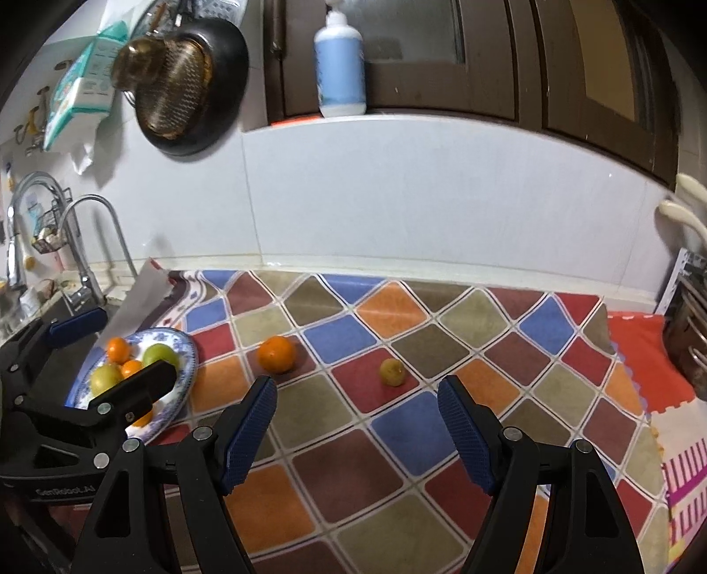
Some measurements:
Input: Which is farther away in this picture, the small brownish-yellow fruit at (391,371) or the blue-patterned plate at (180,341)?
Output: blue-patterned plate
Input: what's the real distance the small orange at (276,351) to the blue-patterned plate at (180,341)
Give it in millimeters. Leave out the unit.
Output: 159
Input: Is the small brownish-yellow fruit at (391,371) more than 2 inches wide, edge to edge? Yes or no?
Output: No.
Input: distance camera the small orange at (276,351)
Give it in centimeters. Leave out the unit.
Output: 27
